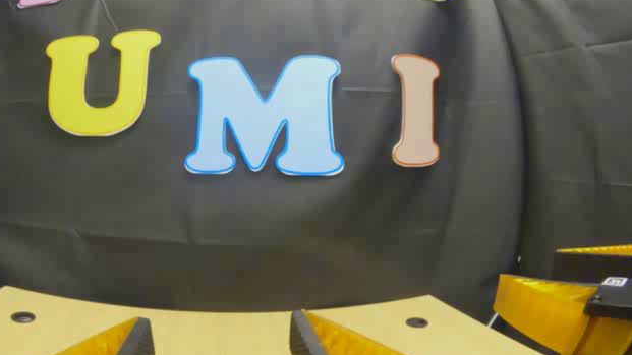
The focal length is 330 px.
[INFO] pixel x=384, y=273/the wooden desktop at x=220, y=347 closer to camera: wooden desktop at x=220, y=347
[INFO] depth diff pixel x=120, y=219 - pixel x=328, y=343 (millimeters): 493
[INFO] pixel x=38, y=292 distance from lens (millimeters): 534
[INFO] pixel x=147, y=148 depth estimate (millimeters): 618
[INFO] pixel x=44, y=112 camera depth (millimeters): 538
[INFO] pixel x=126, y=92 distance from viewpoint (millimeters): 584
